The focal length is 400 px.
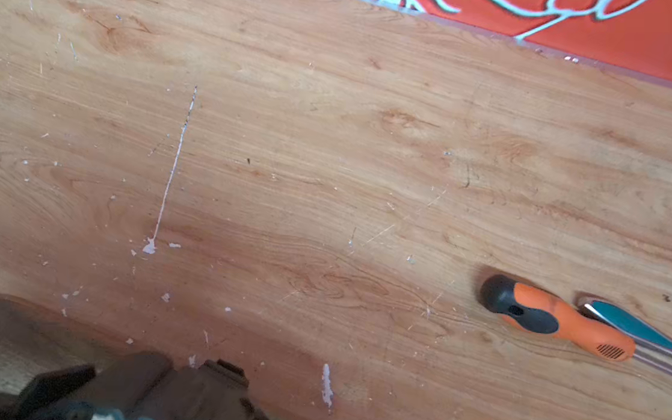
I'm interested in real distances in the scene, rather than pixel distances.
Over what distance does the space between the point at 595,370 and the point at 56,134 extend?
0.496 meters

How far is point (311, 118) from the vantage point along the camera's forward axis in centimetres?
42.3

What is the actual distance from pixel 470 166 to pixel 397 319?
0.173 meters

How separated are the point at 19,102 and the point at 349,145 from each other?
326 mm

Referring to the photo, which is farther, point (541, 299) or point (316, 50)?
point (316, 50)

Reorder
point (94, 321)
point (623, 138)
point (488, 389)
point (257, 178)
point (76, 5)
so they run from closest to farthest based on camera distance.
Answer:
point (94, 321) < point (488, 389) < point (257, 178) < point (76, 5) < point (623, 138)

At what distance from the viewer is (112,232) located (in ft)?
1.009

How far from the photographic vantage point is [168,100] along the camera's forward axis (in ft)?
1.274

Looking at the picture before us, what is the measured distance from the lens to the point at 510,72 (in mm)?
526

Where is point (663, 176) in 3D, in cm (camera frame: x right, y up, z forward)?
(30.7, 2.6, 50.1)

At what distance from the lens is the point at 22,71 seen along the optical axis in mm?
357

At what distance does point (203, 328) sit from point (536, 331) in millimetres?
257

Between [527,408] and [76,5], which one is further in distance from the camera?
[76,5]

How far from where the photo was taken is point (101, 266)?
0.957 ft

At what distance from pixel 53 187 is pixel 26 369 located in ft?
0.617

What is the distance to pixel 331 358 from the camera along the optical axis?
0.314 metres

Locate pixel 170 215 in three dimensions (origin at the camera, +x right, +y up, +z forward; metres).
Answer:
(-0.144, -0.003, 0.330)

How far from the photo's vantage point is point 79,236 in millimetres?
297

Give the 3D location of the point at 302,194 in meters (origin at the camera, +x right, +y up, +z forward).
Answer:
(-0.034, 0.013, 0.378)

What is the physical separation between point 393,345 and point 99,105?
0.339 m

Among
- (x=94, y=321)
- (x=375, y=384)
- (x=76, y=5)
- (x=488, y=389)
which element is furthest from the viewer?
(x=76, y=5)

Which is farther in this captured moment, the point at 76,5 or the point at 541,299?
the point at 76,5

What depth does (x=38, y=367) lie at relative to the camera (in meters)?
0.177
